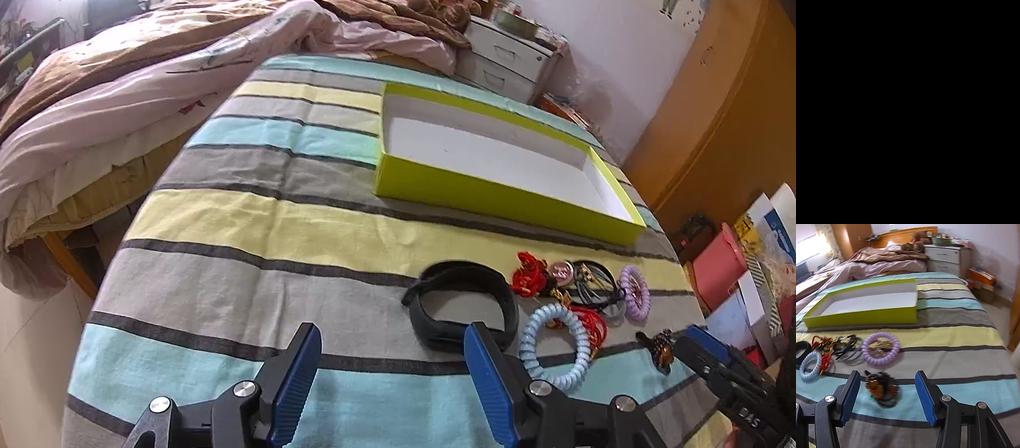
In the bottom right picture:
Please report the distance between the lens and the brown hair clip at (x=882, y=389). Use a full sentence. Seen from the camera, the brown hair clip at (x=882, y=389) lies at a depth of 12.5 cm.
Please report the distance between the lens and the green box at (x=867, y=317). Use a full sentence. Seen from the camera, the green box at (x=867, y=317) lies at a depth of 22.3 cm.
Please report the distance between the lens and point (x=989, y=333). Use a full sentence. Seen from the camera, point (x=989, y=333) lies at a depth of 19.4 cm.
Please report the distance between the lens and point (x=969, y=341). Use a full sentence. Seen from the camera, point (x=969, y=341) lies at a depth of 18.4 cm.
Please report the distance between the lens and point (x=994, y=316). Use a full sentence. Seen from the camera, point (x=994, y=316) lies at a depth of 107.1 cm.
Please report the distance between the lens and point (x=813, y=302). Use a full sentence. Seen from the camera, point (x=813, y=302) lies at a depth of 40.0 cm.
